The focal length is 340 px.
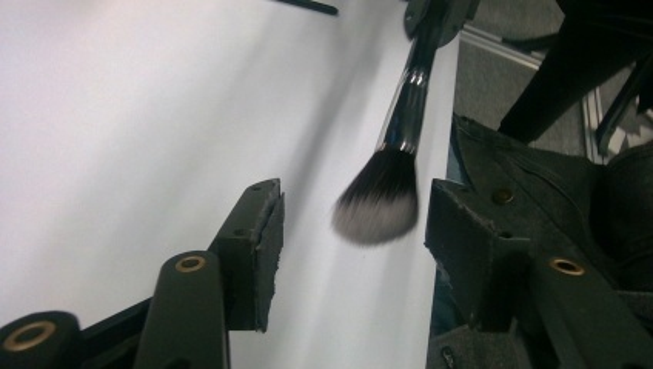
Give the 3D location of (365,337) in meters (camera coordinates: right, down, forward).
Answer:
(0.021, 0.082, 0.178)

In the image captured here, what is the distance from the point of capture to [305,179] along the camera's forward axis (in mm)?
207

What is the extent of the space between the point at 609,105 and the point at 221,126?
65.37 inches

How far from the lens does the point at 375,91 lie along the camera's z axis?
24.5 centimetres

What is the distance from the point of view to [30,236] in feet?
0.54

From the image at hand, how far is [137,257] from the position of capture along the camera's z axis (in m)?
0.17

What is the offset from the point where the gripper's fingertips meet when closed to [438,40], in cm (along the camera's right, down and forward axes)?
(4.2, -7.5, 4.2)

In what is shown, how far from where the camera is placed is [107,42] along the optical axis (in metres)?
0.22

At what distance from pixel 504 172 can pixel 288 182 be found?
0.24 m

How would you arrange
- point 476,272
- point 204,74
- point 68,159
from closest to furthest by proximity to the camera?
1. point 476,272
2. point 68,159
3. point 204,74

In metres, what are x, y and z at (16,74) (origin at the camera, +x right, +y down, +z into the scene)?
(-0.183, -0.065, 0.196)

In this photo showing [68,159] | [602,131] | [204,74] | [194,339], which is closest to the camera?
[194,339]

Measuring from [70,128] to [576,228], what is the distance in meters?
0.37

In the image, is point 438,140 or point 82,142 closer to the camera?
point 82,142

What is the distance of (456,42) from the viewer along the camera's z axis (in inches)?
11.16

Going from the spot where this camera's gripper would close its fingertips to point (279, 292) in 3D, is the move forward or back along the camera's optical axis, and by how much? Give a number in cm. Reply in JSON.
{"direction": "forward", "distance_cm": 6.5}

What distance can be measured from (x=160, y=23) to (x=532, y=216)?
1.092 ft

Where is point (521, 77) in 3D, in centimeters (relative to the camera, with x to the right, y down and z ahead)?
(78.5, -43.2, 133.9)

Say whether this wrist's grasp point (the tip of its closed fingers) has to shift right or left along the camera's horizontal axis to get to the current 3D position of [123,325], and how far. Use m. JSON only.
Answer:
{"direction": "left", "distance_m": 0.047}

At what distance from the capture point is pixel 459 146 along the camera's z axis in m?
0.36

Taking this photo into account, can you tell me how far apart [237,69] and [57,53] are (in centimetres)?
10.9

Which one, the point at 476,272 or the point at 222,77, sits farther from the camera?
the point at 222,77

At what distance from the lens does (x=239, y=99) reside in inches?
8.64

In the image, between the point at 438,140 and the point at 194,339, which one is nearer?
the point at 194,339

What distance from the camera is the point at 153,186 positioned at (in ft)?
0.61

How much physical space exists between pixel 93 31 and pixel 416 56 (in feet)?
0.69

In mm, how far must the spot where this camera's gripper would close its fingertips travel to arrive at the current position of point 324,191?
94
